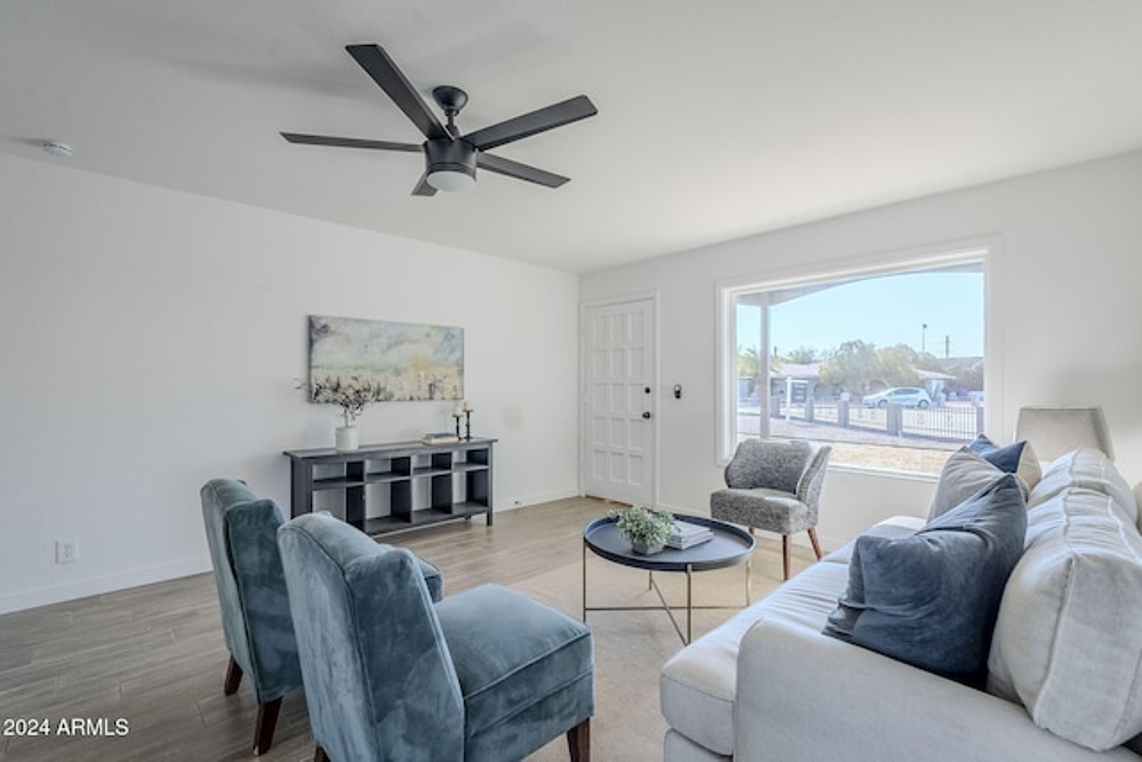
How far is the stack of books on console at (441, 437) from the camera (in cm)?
438.9
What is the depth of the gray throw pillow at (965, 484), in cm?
205.0
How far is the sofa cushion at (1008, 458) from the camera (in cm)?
213.3
